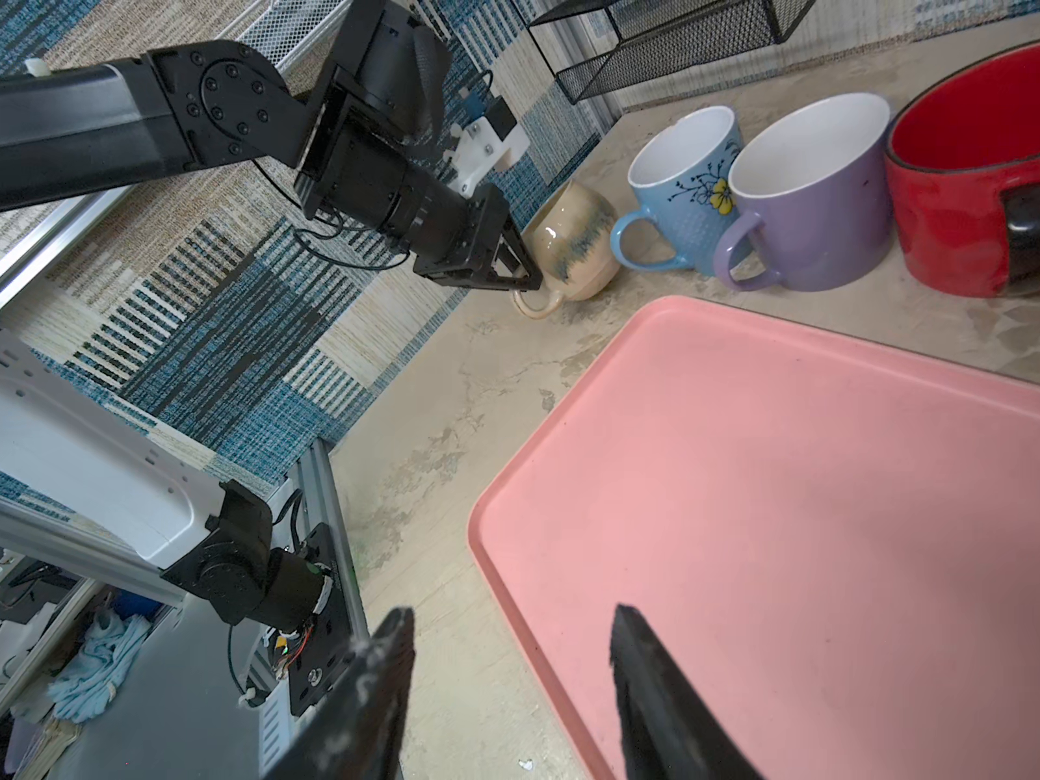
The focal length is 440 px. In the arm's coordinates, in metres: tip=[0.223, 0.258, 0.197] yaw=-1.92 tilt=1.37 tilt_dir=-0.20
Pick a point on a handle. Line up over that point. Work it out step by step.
Handle: at (1029, 204)
Where the gripper would land: (747, 777)
Gap right in the picture ≈ 0.197 m
Gap up in the picture ≈ 0.143 m
Picture right, in the arm's axes = (cos(yaw), sin(yaw)) = (cos(-1.92), sin(-1.92)) = (-0.342, -0.940)
Picture up, in the arm's axes = (-sin(yaw), cos(yaw)) = (0.940, -0.342)
Move = gap right × picture right + gap up × picture up = 0.197 × (-0.342, -0.940) + 0.143 × (0.940, -0.342) = (0.067, -0.234) m
New position = tip + move = (0.223, 0.258) + (0.067, -0.234) = (0.290, 0.024) m
Distance to move = √(0.067² + (-0.234)²) = 0.243 m
Lined up already (within 0.02 m)? 0.243 ≥ 0.02, so no
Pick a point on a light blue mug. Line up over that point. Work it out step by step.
Light blue mug: at (673, 190)
Where the gripper would land: (747, 777)
Gap right in the picture ≈ 0.094 m (measured in the arm's xy plane; from this camera angle, the point appears left of the landing spot)
Gap up in the picture ≈ 0.292 m
Picture right, in the arm's axes = (cos(yaw), sin(yaw)) = (cos(-1.92), sin(-1.92)) = (-0.342, -0.940)
Picture up, in the arm's axes = (-sin(yaw), cos(yaw)) = (0.940, -0.342)
Move = gap right × picture right + gap up × picture up = 0.094 × (-0.342, -0.940) + 0.292 × (0.940, -0.342) = (0.242, -0.188) m
New position = tip + move = (0.223, 0.258) + (0.242, -0.188) = (0.465, 0.070) m
Distance to move = √(0.242² + (-0.188)²) = 0.306 m
Lined up already (within 0.02 m)? 0.306 ≥ 0.02, so no
